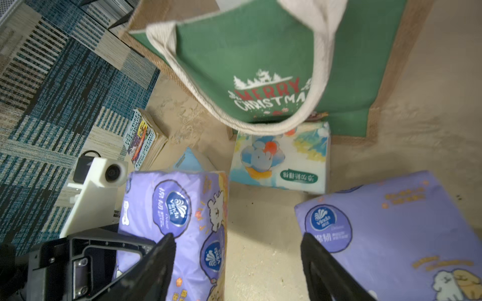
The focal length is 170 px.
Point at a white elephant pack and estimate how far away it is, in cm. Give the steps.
Location: (285, 160)
Endpoints: (235, 146), (328, 158)
Span in the image = √((328 − 235)² + (158 − 146)²) = 94 px
True span ≈ 13.6 cm
Distance from the camera = focal length × true span / span in the image = 170 × 13.6 / 94 = 24.6 cm
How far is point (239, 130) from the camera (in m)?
0.225
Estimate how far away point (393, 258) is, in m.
0.152
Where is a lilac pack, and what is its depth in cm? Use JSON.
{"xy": [176, 203], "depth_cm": 13.4}
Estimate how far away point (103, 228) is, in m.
0.186
